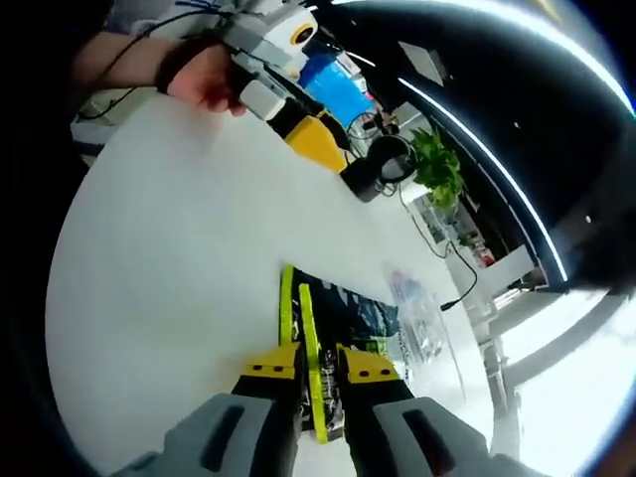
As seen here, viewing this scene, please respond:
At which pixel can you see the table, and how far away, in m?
(170,259), 0.093 m

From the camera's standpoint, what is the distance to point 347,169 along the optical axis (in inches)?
14.54

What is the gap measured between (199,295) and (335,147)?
0.135 meters

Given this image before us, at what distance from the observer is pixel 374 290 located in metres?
0.244

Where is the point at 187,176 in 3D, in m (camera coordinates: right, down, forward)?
(-0.108, -0.052, 0.125)

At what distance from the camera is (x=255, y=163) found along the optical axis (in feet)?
0.650

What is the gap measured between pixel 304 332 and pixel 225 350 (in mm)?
54

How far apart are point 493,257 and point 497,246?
316 mm

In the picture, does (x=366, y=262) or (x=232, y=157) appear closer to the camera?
(x=232, y=157)

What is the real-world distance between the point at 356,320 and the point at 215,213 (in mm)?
147

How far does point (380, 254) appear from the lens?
0.314 metres

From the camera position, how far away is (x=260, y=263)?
0.144 m

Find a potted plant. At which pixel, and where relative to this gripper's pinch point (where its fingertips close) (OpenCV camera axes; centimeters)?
[437,164], offset (39.4, -36.2, 55.6)

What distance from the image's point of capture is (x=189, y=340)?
0.081m

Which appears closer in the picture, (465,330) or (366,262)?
(366,262)

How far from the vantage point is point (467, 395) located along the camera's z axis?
0.334 m

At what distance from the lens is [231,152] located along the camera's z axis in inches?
6.92

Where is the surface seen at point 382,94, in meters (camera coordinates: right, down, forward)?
(1.393, -4.089, 4.537)

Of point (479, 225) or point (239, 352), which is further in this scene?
point (479, 225)
